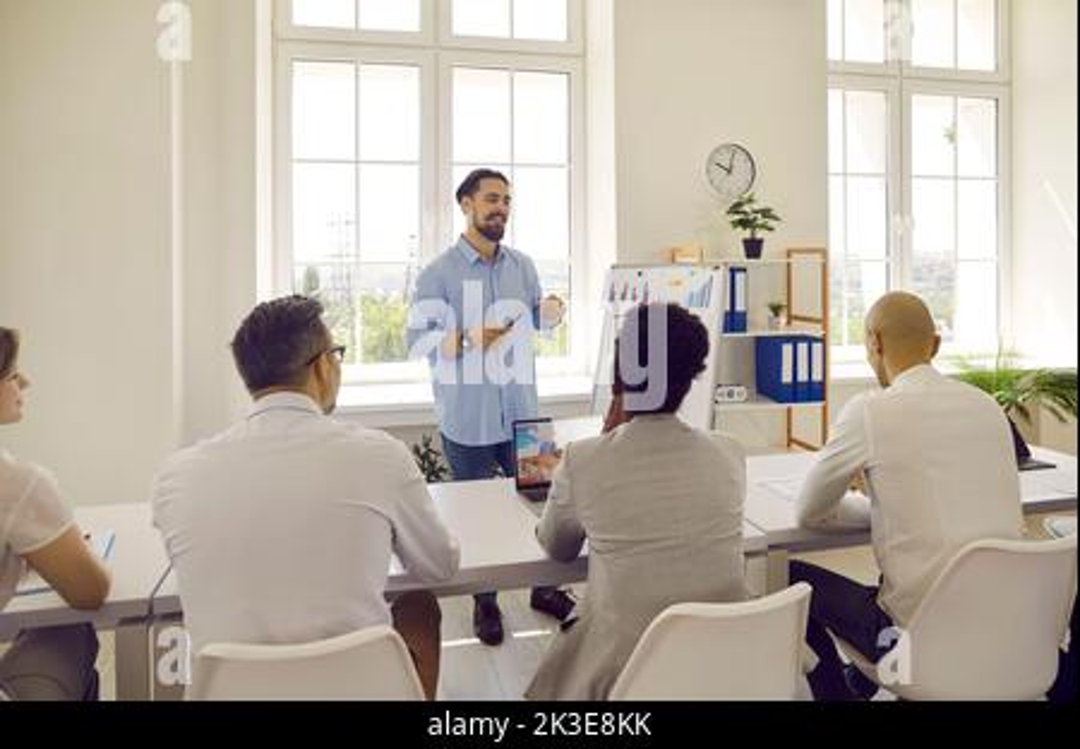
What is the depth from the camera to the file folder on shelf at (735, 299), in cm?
422.7
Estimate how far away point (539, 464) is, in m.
2.377
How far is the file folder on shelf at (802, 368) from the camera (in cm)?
425.4
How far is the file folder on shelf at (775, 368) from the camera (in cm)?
426.6
